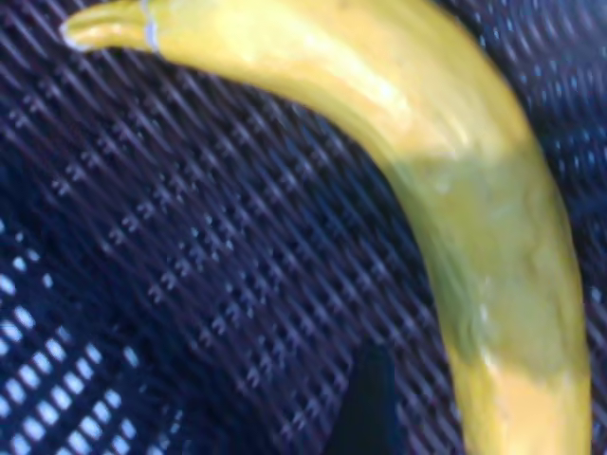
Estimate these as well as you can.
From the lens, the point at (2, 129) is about 19.0 cm away.
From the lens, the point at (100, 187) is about 19.7 cm away.
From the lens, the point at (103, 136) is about 19.5 cm away.
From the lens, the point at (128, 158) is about 19.7 cm away.
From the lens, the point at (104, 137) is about 19.5 cm away.
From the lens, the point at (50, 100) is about 19.1 cm away.
